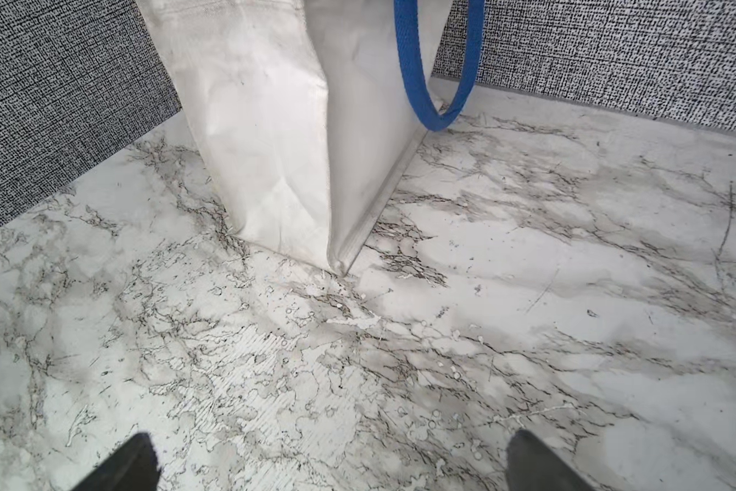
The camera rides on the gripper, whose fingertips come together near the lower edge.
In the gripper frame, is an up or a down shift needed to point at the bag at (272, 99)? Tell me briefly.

The gripper should go up.

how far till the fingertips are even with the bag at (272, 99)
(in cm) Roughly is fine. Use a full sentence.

Along where the gripper points, the separation between its tips and the bag at (272, 99) is 25 centimeters.

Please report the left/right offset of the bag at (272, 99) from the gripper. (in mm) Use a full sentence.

With respect to the gripper tips, the lateral displacement of the bag at (272, 99) is 48 millimeters to the left.

